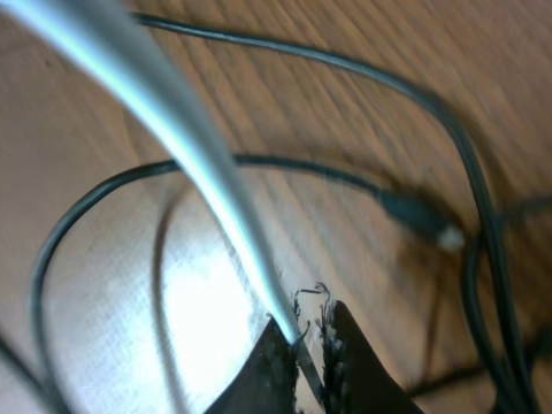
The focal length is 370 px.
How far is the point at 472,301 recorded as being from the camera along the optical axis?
12.8 centimetres

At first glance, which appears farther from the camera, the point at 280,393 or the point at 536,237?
the point at 536,237

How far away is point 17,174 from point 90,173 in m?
0.044

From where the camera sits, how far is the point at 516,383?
123 millimetres

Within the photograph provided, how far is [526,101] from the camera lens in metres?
0.123

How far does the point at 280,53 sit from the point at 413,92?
0.183 feet

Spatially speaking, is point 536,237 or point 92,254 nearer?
point 536,237

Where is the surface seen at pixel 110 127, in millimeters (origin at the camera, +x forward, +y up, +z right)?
(178, 37, -76)

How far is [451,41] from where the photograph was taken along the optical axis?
131 millimetres

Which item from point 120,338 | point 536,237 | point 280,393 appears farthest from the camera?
point 120,338

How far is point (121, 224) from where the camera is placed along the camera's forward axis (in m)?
0.175

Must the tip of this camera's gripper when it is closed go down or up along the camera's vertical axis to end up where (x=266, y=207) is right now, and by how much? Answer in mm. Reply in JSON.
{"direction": "up", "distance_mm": 34}

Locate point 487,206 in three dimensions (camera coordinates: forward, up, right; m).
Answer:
(0.127, 0.000, 0.075)

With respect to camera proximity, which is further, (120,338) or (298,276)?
(120,338)

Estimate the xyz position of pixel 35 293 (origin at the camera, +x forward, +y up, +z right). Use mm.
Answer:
(191, -43, -118)

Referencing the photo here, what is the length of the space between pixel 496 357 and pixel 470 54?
0.355 ft

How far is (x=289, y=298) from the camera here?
14.9 centimetres

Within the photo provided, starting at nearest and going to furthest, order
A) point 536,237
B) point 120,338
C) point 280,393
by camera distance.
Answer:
point 280,393, point 536,237, point 120,338

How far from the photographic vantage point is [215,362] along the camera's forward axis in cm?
15.9

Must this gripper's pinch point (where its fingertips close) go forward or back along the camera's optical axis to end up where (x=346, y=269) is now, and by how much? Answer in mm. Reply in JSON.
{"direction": "forward", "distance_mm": 47}

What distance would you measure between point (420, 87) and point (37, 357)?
8.42 inches

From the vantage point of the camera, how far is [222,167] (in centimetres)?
15.8

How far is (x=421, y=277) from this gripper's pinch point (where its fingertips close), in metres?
0.061

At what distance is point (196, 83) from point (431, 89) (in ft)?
0.319

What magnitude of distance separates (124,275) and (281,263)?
75 millimetres

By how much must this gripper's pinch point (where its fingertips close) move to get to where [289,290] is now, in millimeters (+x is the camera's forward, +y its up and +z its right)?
(55, 1, -1)

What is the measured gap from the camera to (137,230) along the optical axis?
0.565ft
